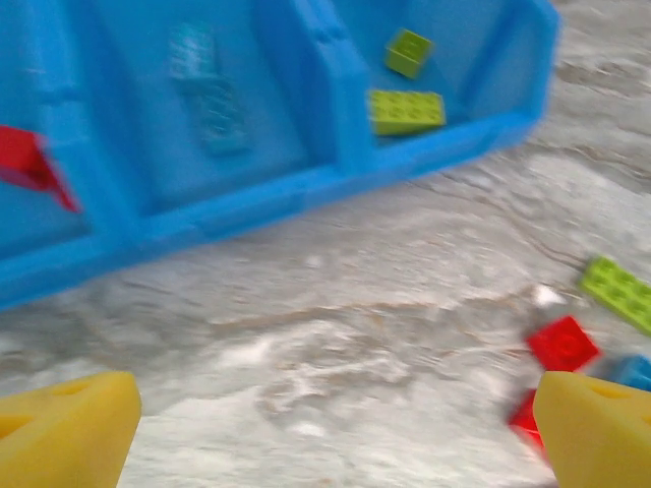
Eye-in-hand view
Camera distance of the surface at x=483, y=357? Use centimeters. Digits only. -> 28.3
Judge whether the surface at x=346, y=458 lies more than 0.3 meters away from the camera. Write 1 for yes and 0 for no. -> 0
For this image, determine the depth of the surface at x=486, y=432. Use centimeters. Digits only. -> 26.4
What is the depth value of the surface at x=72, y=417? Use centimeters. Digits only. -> 7.1
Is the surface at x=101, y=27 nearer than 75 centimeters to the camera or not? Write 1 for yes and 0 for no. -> 1
